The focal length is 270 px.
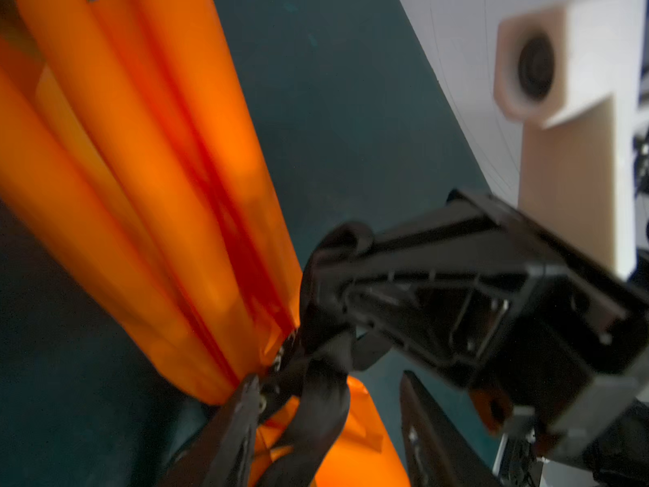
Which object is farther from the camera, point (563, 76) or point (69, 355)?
point (69, 355)

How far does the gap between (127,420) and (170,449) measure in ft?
0.099

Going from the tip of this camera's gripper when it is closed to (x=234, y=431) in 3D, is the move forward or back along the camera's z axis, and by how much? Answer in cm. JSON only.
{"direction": "back", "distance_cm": 2.4}

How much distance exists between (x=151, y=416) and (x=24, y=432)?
53mm

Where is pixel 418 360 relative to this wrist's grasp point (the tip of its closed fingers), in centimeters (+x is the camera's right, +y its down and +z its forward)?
(3.7, -0.4, 1.6)

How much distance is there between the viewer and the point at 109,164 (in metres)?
0.115

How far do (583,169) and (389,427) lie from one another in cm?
26.0

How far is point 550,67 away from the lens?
0.079 meters

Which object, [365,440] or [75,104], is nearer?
[75,104]

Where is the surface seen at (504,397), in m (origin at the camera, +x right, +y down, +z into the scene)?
(0.065, 0.051, 0.098)

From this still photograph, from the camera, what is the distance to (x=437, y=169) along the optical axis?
43.4 cm

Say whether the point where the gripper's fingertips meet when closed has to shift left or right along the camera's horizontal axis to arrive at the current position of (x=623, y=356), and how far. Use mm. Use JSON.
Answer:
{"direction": "right", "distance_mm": 84}

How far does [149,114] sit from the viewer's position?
0.391ft

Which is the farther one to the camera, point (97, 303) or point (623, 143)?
point (97, 303)

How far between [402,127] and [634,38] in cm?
35.7

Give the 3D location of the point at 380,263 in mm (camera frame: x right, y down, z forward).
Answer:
(22, 7, 105)

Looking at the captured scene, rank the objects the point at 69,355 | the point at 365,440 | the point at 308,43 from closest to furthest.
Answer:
1. the point at 69,355
2. the point at 365,440
3. the point at 308,43

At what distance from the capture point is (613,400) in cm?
8.0

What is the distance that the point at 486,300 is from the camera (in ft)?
0.320

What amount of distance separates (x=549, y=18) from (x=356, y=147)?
265mm

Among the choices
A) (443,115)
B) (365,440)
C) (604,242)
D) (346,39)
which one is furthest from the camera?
(443,115)

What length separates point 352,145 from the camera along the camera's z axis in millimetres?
328

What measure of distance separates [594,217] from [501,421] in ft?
0.247

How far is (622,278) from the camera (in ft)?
0.296

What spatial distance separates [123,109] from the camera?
0.362 feet

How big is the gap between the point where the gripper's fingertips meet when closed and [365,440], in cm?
12.8

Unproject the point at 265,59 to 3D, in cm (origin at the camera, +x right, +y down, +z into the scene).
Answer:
(-6.1, -17.8, 27.9)
